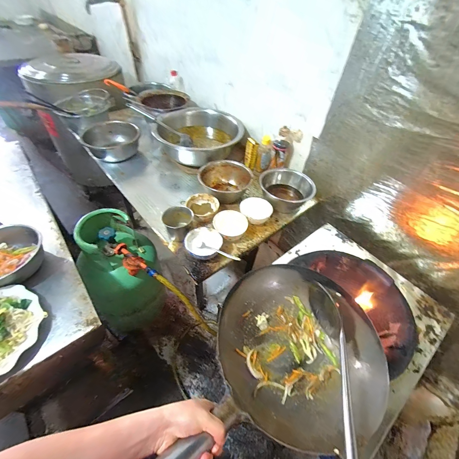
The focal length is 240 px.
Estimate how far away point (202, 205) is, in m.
0.83
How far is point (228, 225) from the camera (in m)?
0.76
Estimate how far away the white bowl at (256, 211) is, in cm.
85.5
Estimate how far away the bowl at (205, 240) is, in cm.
73.8
